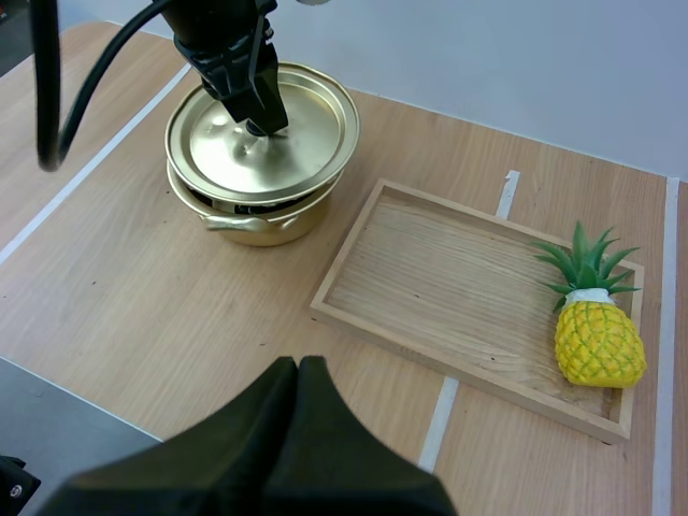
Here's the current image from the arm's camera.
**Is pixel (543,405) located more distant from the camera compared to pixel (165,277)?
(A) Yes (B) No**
(B) No

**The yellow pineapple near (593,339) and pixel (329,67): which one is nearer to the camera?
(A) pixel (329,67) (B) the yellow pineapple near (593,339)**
(B) the yellow pineapple near (593,339)

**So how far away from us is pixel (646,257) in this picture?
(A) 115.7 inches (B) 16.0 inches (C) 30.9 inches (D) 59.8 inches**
(B) 16.0 inches

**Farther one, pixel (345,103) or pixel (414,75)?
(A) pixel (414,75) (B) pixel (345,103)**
(A) pixel (414,75)

